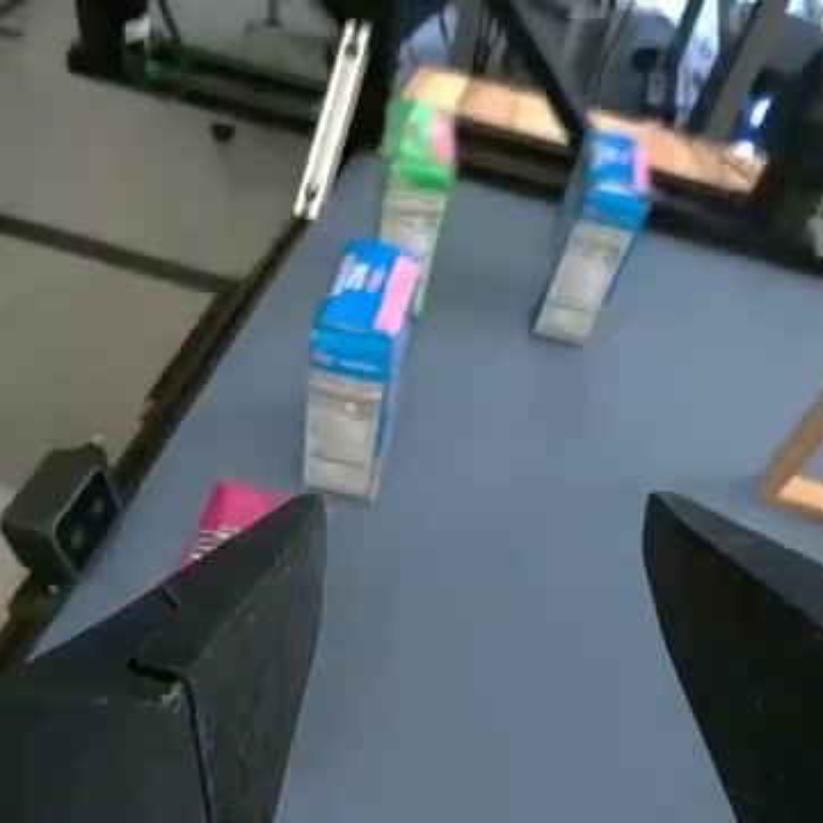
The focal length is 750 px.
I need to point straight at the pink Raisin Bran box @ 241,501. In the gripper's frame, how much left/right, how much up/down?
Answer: Left 8 cm, then down 7 cm.
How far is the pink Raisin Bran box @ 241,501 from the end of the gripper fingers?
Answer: 18 cm.
